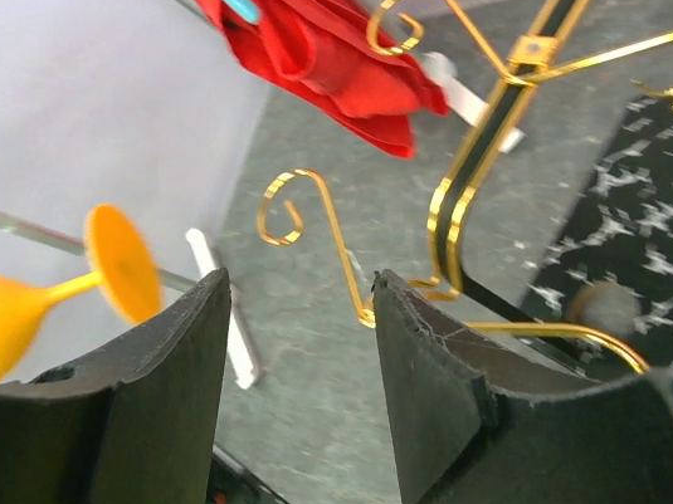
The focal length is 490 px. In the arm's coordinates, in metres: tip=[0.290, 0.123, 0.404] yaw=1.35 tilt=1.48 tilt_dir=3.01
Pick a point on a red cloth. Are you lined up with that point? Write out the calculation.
Red cloth: pixel (308, 48)
Spot straight below the gripper: (640, 434)
Gap right in the picture ≈ -0.094 m
Gap up in the picture ≈ 0.290 m
Picture right, in the arm's axes = (cos(yaw), sin(yaw)) = (cos(1.35), sin(1.35)) = (0.219, 0.976)
Picture up, in the arm's axes = (-sin(yaw), cos(yaw)) = (-0.976, 0.219)
Move = gap right × picture right + gap up × picture up = -0.094 × (0.219, 0.976) + 0.290 × (-0.976, 0.219) = (-0.304, -0.028) m
Target = tip + move = (0.290, 0.123) + (-0.304, -0.028) = (-0.014, 0.095) m
Distance to move = √((-0.304)² + (-0.028)²) = 0.305 m
Lined up (within 0.02 m)? 0.305 ≥ 0.02, so no
